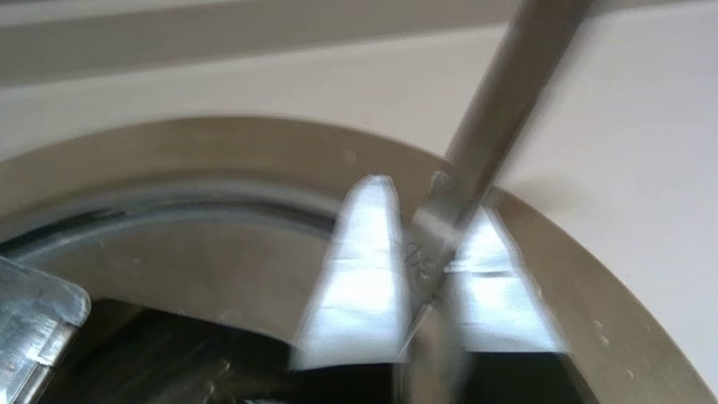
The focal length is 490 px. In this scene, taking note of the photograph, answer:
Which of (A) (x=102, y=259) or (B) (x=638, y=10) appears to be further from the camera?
(B) (x=638, y=10)

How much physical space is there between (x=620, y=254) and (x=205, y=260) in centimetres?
14.2

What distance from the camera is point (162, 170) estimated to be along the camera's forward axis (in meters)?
0.177

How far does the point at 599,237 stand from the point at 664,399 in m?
0.058

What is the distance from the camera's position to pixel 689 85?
0.222 metres

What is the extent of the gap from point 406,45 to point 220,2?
89 mm

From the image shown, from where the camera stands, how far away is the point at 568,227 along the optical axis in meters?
0.176

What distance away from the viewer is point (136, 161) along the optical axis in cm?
18.0

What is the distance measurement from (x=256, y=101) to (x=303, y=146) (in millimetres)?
45

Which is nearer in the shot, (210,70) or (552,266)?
(552,266)

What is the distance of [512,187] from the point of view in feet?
0.616

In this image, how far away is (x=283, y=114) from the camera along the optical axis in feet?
0.703

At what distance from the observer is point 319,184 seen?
6.89 inches

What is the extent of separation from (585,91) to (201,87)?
17.3cm

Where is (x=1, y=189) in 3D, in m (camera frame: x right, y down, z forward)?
(-0.126, -0.004, 0.174)

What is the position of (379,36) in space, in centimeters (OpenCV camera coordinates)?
(1.0, -8.2, 24.8)

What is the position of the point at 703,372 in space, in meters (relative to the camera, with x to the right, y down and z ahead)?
(0.104, 0.052, 0.144)

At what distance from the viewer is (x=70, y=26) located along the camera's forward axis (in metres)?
0.222

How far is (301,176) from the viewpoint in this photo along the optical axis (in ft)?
0.581

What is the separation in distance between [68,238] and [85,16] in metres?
0.111
